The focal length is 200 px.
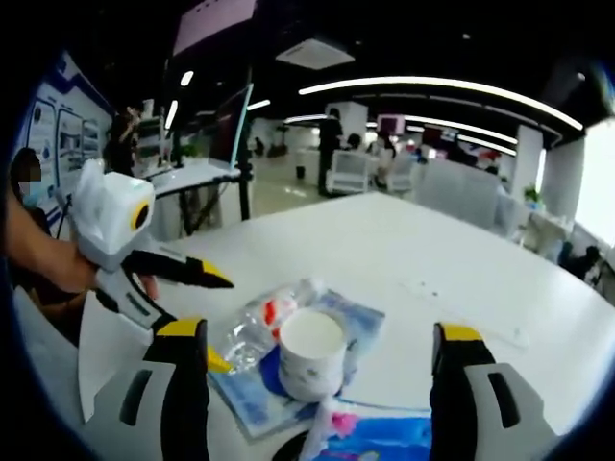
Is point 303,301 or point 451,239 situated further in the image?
point 451,239

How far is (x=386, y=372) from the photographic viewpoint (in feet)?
0.621

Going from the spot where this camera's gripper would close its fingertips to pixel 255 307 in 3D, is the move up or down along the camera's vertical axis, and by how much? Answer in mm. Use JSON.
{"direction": "down", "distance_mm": 25}

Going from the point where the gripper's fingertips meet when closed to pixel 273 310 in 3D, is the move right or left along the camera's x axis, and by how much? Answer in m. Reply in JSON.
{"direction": "left", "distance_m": 0.057}

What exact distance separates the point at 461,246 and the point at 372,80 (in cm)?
425.6

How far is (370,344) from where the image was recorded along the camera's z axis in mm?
218

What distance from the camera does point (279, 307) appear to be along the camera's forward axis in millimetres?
207

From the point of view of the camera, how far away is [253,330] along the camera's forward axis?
0.195 m

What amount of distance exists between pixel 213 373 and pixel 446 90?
5.577m

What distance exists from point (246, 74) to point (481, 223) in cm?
123.1

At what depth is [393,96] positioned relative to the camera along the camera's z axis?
4.222m

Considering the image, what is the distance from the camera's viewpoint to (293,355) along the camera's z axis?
126mm

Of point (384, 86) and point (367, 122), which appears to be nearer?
point (384, 86)

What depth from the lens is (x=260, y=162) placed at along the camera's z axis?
190.58 inches

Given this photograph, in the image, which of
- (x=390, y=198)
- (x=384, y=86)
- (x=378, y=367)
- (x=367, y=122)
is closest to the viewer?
(x=378, y=367)

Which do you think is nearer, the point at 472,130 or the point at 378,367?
the point at 378,367

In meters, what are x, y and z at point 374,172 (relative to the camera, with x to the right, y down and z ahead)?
(0.778, -0.830, 2.600)

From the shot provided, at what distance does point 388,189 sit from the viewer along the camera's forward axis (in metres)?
2.628

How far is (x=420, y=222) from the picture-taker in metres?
0.644

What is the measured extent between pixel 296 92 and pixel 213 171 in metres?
5.279

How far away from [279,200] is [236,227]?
2964 millimetres

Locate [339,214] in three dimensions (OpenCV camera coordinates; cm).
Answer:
(7.4, -6.1, 65.2)

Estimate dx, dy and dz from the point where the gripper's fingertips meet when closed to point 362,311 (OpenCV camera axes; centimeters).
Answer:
(4.9, 4.8, 12.3)

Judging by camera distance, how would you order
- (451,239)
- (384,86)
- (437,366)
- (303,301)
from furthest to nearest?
(384,86)
(451,239)
(303,301)
(437,366)

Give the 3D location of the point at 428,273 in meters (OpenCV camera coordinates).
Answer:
(0.232, 0.083, 0.375)

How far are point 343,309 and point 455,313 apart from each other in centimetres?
20.0

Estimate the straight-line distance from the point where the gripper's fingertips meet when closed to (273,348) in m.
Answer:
0.111
